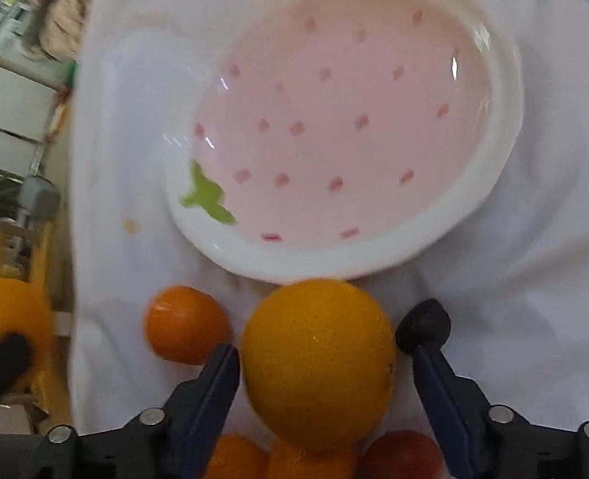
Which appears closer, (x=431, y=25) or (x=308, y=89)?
(x=431, y=25)

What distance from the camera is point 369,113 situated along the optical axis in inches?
6.78

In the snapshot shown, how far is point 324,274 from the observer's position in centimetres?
13.5

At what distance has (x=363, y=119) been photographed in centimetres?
17.3

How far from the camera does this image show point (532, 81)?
126 mm

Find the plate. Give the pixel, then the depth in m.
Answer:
(506, 77), 0.119 m

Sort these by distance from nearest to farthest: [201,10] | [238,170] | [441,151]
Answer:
[441,151]
[238,170]
[201,10]

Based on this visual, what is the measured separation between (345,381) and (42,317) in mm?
1430

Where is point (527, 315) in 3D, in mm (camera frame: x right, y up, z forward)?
(92, -29, 110)

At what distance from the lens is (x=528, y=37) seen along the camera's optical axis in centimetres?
12.9

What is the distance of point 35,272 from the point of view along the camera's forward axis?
1.12 meters

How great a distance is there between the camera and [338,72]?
0.611ft

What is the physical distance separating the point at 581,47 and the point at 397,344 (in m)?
0.19

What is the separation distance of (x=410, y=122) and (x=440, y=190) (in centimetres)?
4.7

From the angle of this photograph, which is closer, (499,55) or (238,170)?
(499,55)

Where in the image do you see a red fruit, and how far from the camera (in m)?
[404,464], 0.105 m

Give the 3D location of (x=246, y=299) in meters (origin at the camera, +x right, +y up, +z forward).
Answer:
(-0.025, -0.031, 0.175)

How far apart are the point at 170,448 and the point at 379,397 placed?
0.233 ft

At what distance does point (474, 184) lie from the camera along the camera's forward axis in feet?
0.39
